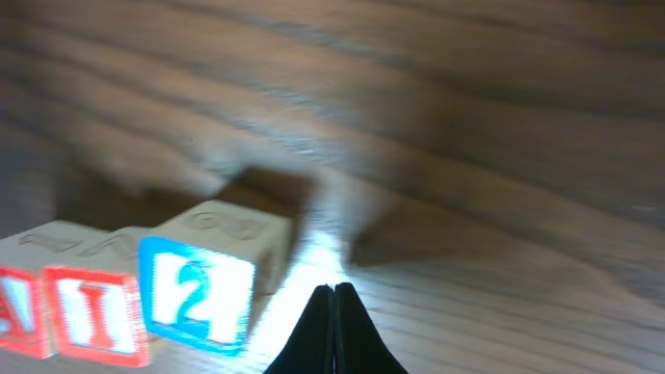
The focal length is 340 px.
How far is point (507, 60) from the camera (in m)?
0.09
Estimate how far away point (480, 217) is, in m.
0.10
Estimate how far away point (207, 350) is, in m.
0.09
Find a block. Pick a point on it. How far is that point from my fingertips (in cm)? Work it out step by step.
Where the fingertips would meet: pixel (328, 309), depth ≈ 9.5 cm
Block: pixel (211, 254), depth ≈ 8.1 cm
Forward = object depth - fingertip depth = 8.1 - 9.5 = -1.4 cm
Right of the fingertips ≈ -2.8 cm
Down from the fingertips ≈ -1.8 cm
Straight-line distance = √(forward² + right² + down²) = √((-1.4)² + (-2.8)² + (-1.8)²) = 3.6 cm
